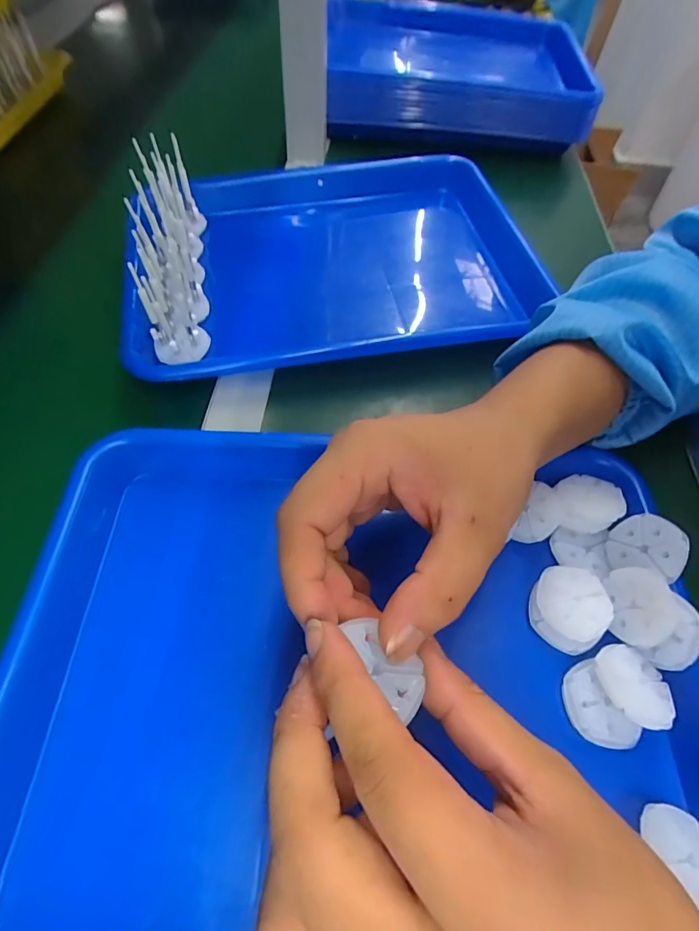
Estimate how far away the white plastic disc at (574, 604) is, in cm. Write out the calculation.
Endpoints: (536, 604), (612, 604)
True span ~ 4.0 cm
Span in the image = 612 - 536 = 76 px
Focal length ~ 460 px
Distance from the camera = focal length * true span / span in the image = 460 * 4.0 / 76 = 24.2 cm
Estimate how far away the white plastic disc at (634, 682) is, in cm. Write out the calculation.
Endpoints: (598, 652), (672, 726)
True span ~ 5.1 cm
Span in the image = sqrt((672 - 598)**2 + (726 - 652)**2) = 105 px
Distance from the camera = focal length * true span / span in the image = 460 * 5.1 / 105 = 22.3 cm
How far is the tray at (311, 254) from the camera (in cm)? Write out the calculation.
Endpoints: (121, 334), (550, 279)
True span ~ 36.2 cm
Span in the image = sqrt((550 - 121)**2 + (334 - 279)**2) = 433 px
Distance from the camera = focal length * true span / span in the image = 460 * 36.2 / 433 = 38.5 cm
